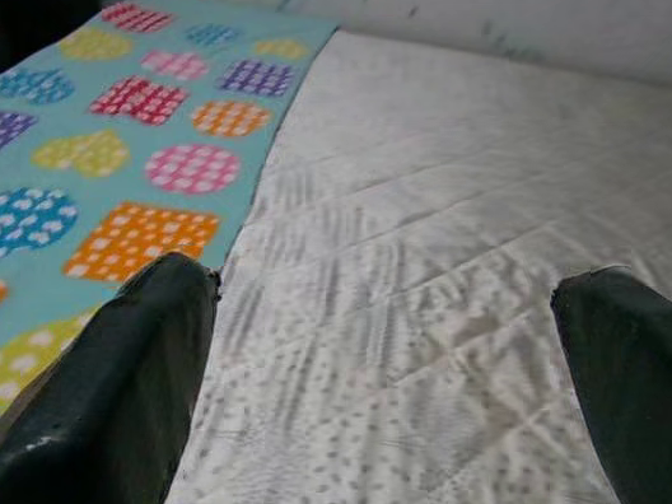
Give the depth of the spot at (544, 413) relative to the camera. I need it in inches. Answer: Depth: 19.0 in.
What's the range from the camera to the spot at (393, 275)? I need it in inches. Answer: 24.2 in from the camera.
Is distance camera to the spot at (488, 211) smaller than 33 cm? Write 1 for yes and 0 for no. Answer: 0
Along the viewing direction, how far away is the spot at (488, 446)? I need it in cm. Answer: Roughly 45.1 cm.
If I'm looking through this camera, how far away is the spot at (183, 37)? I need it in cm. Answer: Its depth is about 109.4 cm.
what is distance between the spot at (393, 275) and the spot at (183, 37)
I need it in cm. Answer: Looks like 77.9 cm.
